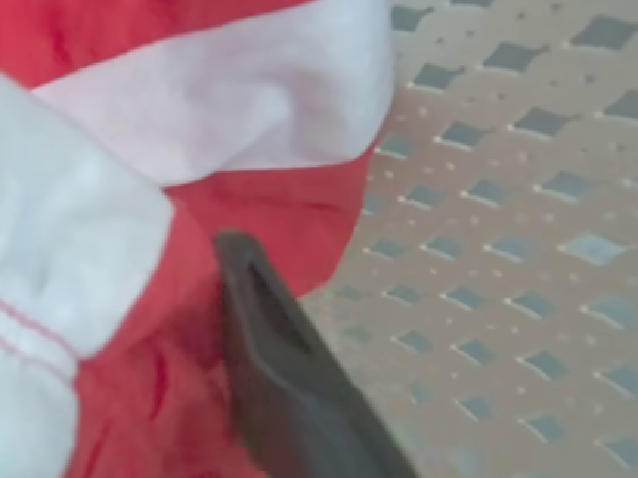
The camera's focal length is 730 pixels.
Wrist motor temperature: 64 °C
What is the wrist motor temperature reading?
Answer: 64 °C
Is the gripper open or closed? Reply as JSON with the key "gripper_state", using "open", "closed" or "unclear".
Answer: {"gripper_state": "unclear"}
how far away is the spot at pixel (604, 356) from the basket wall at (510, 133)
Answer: ~42 millimetres.
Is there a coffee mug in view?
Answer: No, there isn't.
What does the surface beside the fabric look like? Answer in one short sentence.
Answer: It is a light grey-beige surface with rows of diamond-shaped holes or marks.
